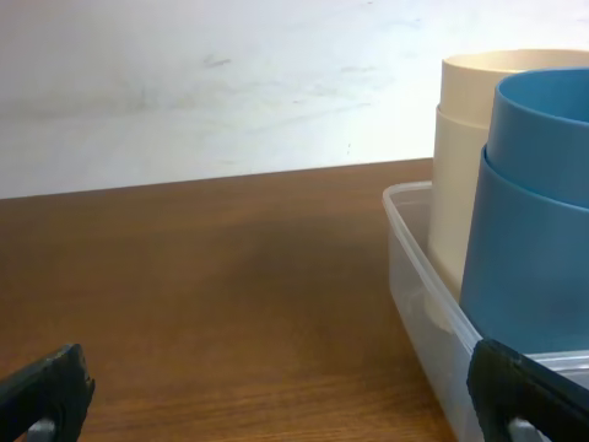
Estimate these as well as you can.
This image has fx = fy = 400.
TCP vertical move in camera frame for the blue cup at (577, 210): up
side shift to align with the blue cup at (577, 210): right: 10.9 cm
fingers to the blue cup at (577, 210) forward along the approach axis: 6.2 cm
